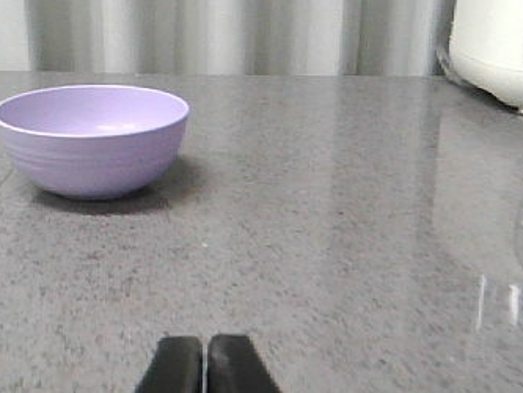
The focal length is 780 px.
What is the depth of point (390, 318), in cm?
38.4
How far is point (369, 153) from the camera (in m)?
0.629
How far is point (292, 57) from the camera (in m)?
0.929
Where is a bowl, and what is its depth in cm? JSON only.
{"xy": [87, 140], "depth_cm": 47.0}
